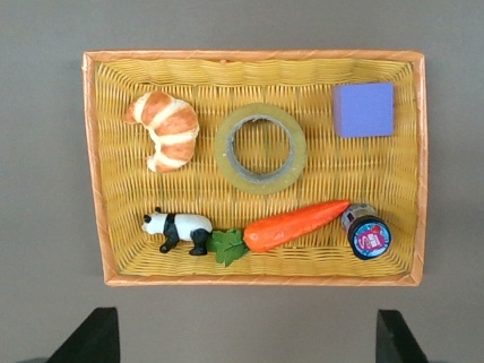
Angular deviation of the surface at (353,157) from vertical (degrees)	87
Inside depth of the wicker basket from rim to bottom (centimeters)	6.5
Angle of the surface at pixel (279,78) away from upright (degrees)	26
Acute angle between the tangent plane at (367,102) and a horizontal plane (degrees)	0
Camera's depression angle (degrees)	79
